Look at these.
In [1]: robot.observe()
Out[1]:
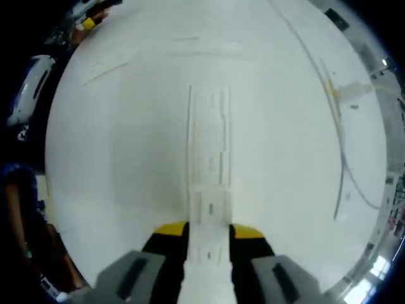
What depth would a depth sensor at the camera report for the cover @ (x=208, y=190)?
around 12.6 centimeters
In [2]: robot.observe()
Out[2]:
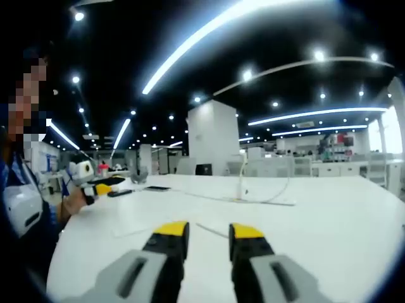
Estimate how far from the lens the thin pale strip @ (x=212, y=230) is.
around 25.5 centimeters
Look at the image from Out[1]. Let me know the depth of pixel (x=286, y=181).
around 13.0 centimeters
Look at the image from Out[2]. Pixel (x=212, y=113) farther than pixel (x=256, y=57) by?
around 171.9 centimeters
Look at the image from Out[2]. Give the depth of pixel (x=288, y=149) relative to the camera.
around 480.2 centimeters
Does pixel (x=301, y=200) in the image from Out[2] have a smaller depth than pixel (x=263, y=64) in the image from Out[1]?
no
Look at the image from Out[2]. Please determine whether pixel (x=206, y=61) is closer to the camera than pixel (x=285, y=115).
yes
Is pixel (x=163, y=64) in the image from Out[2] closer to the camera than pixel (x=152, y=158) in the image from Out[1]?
no
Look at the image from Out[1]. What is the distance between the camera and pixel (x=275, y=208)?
around 13.1 centimeters
